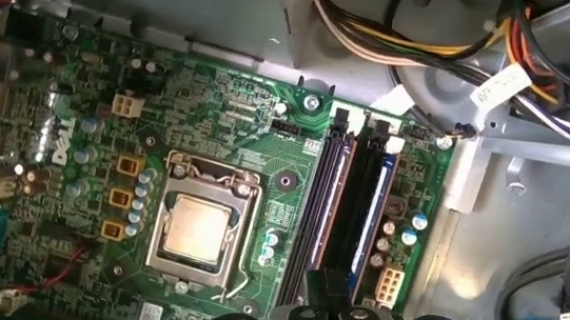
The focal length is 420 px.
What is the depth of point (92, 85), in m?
0.220
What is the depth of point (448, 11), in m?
0.221
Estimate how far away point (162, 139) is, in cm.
22.2
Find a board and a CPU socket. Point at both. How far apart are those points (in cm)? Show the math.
Board: at (79, 112), depth ≈ 22.2 cm
CPU socket: at (201, 227), depth ≈ 22.1 cm
Difference in the image plane ≈ 9.1 cm
Depth difference = 22.2 - 22.1 = 0.1 cm
Straight-line distance = √(difference in the image plane² + depth difference²) = √(9.1² + 0.1²) = 9.1 cm
